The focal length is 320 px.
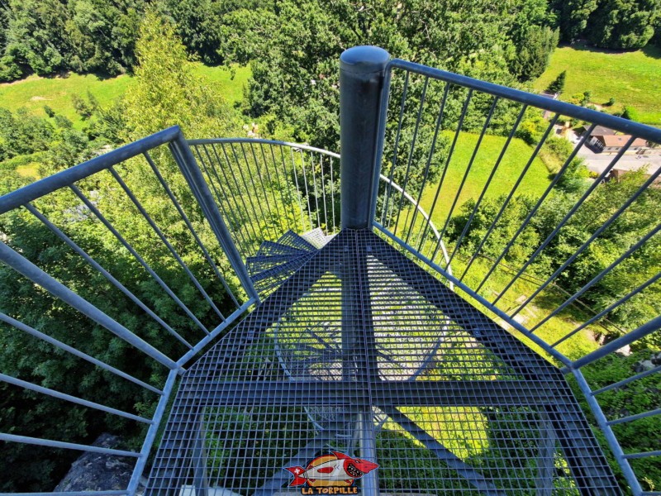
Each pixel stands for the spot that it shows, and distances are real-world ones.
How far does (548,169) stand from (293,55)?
835 inches

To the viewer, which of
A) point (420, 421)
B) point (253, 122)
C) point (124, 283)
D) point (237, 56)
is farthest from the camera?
point (253, 122)

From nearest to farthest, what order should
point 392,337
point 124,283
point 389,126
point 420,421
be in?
point 420,421 < point 392,337 < point 124,283 < point 389,126

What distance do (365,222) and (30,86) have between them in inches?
2278

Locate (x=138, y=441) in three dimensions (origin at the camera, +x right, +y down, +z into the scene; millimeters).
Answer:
(-3732, 3748, 6195)

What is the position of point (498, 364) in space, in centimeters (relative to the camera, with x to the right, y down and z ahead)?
(91, 63, 173)

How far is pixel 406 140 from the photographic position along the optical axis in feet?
37.1

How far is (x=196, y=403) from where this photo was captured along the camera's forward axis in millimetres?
1613

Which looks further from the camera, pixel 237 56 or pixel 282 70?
pixel 237 56

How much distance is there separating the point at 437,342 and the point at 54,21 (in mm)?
59564

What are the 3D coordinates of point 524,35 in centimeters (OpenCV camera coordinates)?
(2001, -2189, 3294)

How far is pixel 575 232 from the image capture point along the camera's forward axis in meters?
13.4

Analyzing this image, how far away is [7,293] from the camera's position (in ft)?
20.7

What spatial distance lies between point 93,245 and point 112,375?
2961 millimetres

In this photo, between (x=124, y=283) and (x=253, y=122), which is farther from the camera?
(x=253, y=122)

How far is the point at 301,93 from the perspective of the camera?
499 inches

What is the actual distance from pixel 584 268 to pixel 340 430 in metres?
14.5

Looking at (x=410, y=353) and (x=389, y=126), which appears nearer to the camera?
(x=410, y=353)

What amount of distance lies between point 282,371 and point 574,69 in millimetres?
51531

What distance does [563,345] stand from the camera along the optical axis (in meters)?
10.6

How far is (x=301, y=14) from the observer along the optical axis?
36.2ft

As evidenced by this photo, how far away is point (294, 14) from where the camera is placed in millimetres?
11242

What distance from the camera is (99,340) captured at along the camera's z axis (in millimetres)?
6695
